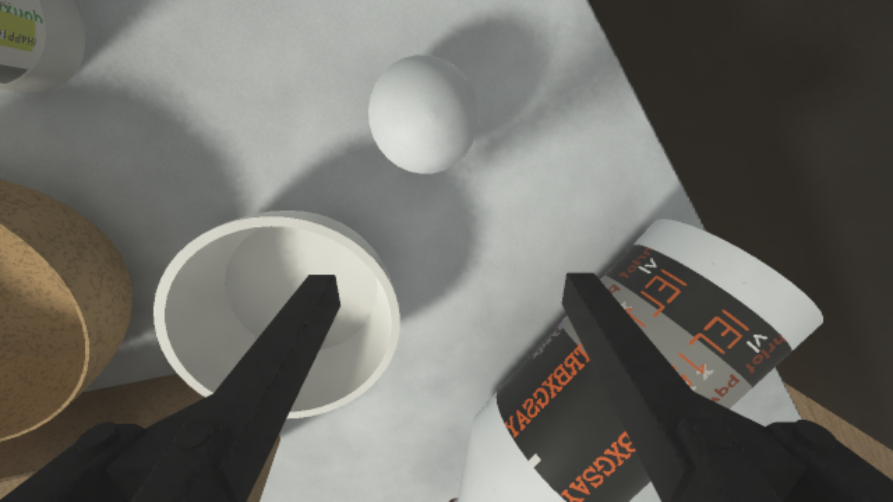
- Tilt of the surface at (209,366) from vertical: 6 degrees
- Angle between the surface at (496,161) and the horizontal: 0 degrees
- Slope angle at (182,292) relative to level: 84 degrees
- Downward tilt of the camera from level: 69 degrees
